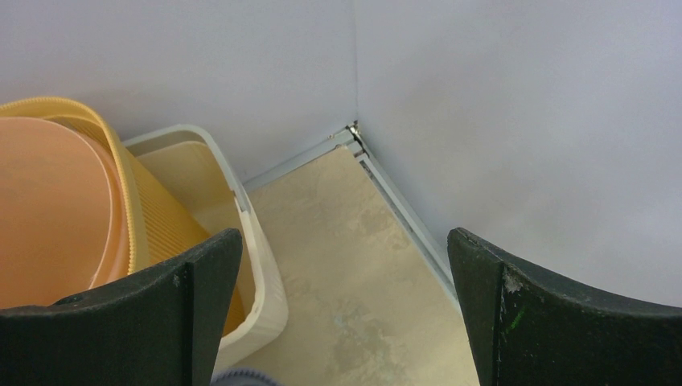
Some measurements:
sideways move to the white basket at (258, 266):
left: 8.3 centimeters
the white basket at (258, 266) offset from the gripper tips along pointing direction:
7.5 centimeters
